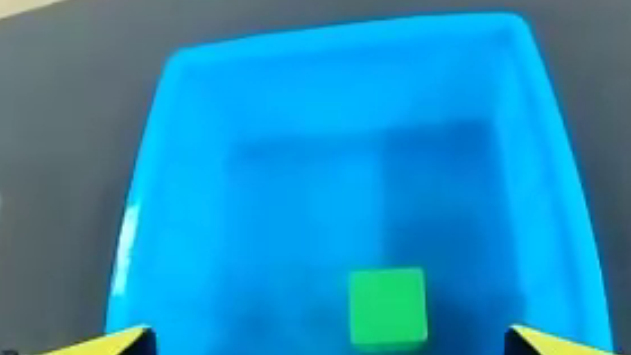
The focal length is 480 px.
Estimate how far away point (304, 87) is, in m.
0.23
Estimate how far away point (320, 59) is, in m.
0.21
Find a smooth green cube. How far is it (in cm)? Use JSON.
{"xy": [385, 301], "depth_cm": 17.9}
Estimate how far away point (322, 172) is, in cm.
24.8
